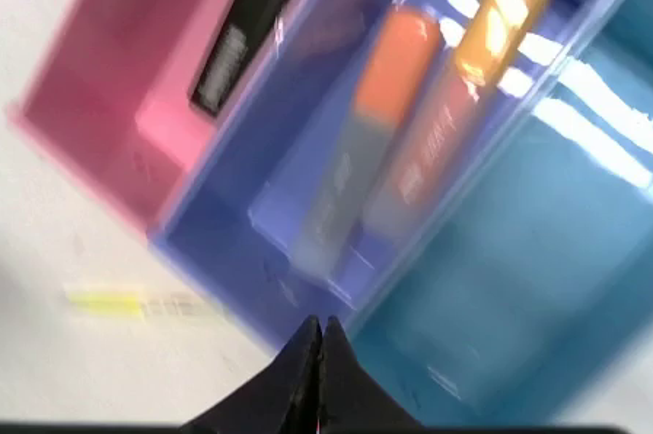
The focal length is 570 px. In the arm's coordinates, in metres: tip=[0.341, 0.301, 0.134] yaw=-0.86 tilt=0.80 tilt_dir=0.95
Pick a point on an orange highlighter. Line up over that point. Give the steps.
Orange highlighter: at (515, 0)
Spot straight below the gripper: (363, 297)
Error right in the image: about 0.049 m
Error up in the image: about 0.109 m
Image right, in the arm's axes = (cos(yaw), sin(yaw)) = (cos(-0.86), sin(-0.86)) = (0.652, -0.758)
Image up, in the arm's axes = (-sin(yaw), cos(yaw)) = (0.758, 0.652)
Move = error right * image right + error up * image up = 0.049 * (0.652, -0.758) + 0.109 * (0.758, 0.652) = (0.115, 0.034) m
New position = tip + move = (0.341, 0.301) + (0.115, 0.034) = (0.456, 0.335) m
Length of the move = sqrt(0.115^2 + 0.034^2) = 0.120 m
Lined up before the move (within 0.02 m)? 0.120 >= 0.02, so no
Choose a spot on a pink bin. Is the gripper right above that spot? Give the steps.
Pink bin: at (104, 104)
Spot straight below the gripper: (363, 297)
Error right in the image: about -0.122 m
Error up in the image: about 0.075 m
Image right, in the arm's axes = (cos(yaw), sin(yaw)) = (cos(-0.86), sin(-0.86)) = (0.652, -0.758)
Image up, in the arm's axes = (-sin(yaw), cos(yaw)) = (0.758, 0.652)
Move = error right * image right + error up * image up = -0.122 * (0.652, -0.758) + 0.075 * (0.758, 0.652) = (-0.023, 0.141) m
New position = tip + move = (0.341, 0.301) + (-0.023, 0.141) = (0.318, 0.442) m
Length of the move = sqrt((-0.023)^2 + 0.141^2) = 0.143 m
Lined up (within 0.02 m)? 0.143 >= 0.02, so no
